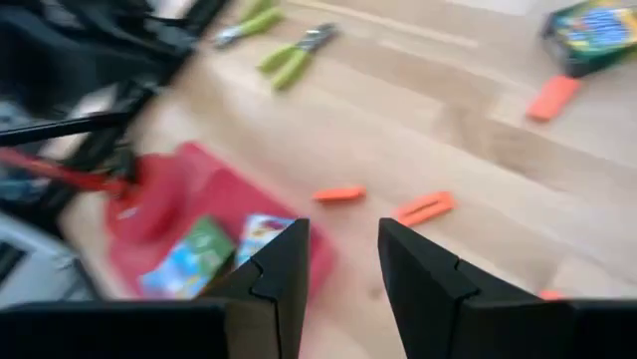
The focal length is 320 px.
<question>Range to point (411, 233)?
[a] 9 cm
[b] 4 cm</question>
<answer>[a]</answer>
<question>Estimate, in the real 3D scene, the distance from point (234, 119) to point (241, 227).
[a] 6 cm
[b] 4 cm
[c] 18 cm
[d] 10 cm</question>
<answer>[c]</answer>
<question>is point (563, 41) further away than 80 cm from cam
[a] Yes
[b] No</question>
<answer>[b]</answer>
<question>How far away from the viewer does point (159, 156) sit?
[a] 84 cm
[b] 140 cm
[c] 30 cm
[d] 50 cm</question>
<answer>[d]</answer>
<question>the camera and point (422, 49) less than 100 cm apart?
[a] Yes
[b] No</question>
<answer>[a]</answer>
